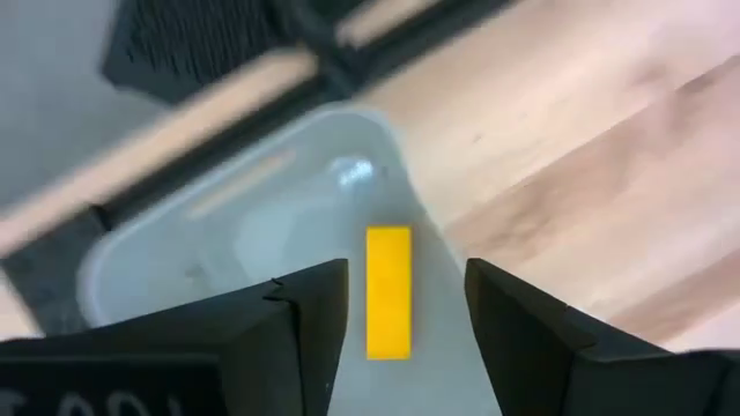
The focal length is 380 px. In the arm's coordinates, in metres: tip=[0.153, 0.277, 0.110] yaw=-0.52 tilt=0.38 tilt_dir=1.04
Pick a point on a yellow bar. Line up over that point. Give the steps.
Yellow bar: at (389, 288)
Going straight down, the gripper lands at: (392, 250)
Offset right in the image ≈ -0.002 m
Offset up in the image ≈ -0.021 m
Image right, in the arm's axes = (cos(yaw), sin(yaw)) = (cos(-0.52), sin(-0.52)) = (0.868, -0.497)
Image up, in the arm's axes = (-sin(yaw), cos(yaw)) = (0.497, 0.868)
Move = offset right · image right + offset up · image up = -0.002 · (0.868, -0.497) + (-0.021) · (0.497, 0.868) = (-0.012, -0.017) m
New position = tip + move = (0.153, 0.277) + (-0.012, -0.017) = (0.141, 0.260) m
Length of the move = √((-0.012)² + (-0.017)²) = 0.021 m
Lined up before moving (within 0.02 m)? 0.021 ≥ 0.02, so no
